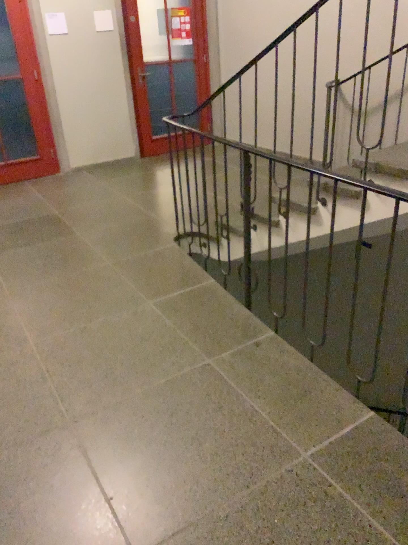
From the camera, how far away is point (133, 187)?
16.0ft

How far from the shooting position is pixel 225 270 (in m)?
2.99

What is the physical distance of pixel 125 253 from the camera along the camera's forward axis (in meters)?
3.38

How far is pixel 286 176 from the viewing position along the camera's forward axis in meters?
2.24

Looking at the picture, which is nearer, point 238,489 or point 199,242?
point 238,489

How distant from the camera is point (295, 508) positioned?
1509mm

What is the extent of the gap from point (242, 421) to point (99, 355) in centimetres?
84

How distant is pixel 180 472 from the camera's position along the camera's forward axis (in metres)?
1.65

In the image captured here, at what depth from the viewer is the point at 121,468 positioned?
5.52 feet

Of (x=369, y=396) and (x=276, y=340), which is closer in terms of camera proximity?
(x=369, y=396)

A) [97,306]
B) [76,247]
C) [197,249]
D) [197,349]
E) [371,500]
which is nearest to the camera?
[371,500]

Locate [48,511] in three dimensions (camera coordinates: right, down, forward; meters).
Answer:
(-0.53, 0.83, 1.55)

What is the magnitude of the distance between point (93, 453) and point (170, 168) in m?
2.20

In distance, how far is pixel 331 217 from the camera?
1.98 meters

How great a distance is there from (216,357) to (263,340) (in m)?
0.27

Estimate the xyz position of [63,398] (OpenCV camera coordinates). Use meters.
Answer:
(-0.62, 0.59, 2.03)

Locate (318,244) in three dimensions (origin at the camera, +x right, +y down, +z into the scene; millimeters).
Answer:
(683, -128, 2688)

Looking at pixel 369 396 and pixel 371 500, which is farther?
pixel 369 396

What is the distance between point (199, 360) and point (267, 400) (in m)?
0.43

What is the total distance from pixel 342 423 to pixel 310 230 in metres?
1.31

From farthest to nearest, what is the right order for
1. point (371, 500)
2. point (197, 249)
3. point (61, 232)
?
point (61, 232) > point (197, 249) > point (371, 500)

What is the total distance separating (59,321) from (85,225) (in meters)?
1.50

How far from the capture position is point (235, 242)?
3166 millimetres
